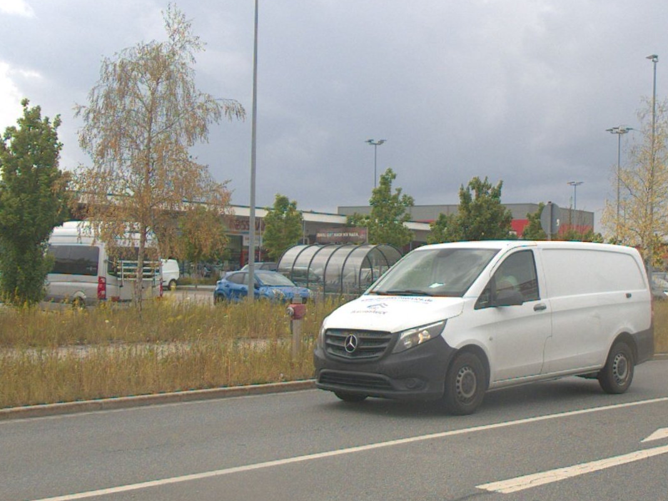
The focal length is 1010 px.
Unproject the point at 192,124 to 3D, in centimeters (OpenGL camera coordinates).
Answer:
(-282, 242, -2059)

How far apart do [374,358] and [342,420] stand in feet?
4.17

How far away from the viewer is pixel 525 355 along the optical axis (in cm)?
1149

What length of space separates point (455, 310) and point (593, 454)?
3254 mm

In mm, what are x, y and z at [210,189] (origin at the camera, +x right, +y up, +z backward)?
(-2495, 1165, -20672)

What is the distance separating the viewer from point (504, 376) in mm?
11244

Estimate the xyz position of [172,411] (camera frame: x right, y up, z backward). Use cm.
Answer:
(-172, -164, -1093)

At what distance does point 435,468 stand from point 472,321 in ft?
12.0

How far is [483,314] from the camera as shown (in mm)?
11055

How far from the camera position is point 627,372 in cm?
1311

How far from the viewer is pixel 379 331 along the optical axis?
11406mm

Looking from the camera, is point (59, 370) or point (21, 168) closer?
point (59, 370)

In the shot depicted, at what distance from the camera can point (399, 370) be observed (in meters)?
10.8

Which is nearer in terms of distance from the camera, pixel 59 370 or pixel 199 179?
pixel 59 370

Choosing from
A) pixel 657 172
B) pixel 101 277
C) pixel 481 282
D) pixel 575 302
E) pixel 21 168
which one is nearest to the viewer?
pixel 575 302

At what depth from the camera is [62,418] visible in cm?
1028

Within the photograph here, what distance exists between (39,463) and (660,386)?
28.7 feet

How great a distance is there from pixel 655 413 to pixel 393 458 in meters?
3.84

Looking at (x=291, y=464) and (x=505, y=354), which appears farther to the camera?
(x=505, y=354)

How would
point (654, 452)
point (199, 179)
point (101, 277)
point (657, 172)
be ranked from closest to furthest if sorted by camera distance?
point (654, 452)
point (199, 179)
point (101, 277)
point (657, 172)

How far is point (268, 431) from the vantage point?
31.1 ft

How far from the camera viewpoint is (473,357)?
1083 cm

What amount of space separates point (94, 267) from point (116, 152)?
814cm
